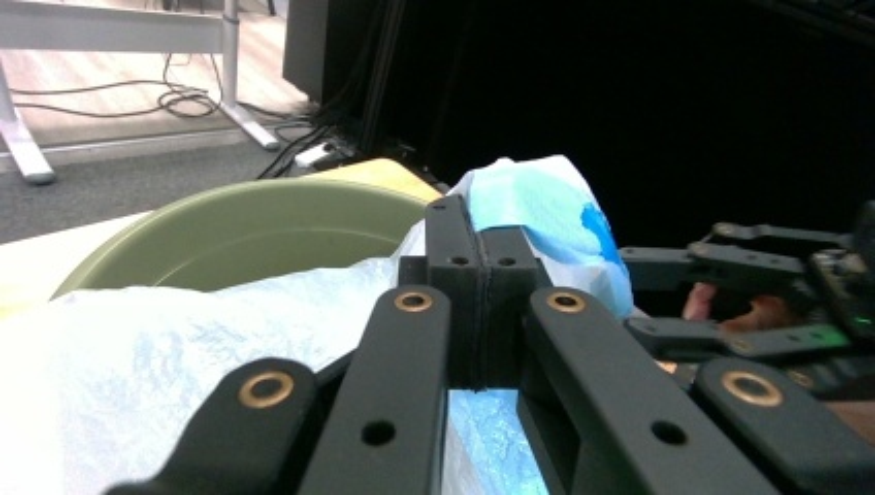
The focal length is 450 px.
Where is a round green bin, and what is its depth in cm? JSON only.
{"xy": [252, 232], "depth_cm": 24.6}
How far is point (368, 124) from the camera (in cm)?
169.4
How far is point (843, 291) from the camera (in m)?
0.188
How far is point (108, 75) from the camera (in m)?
1.919
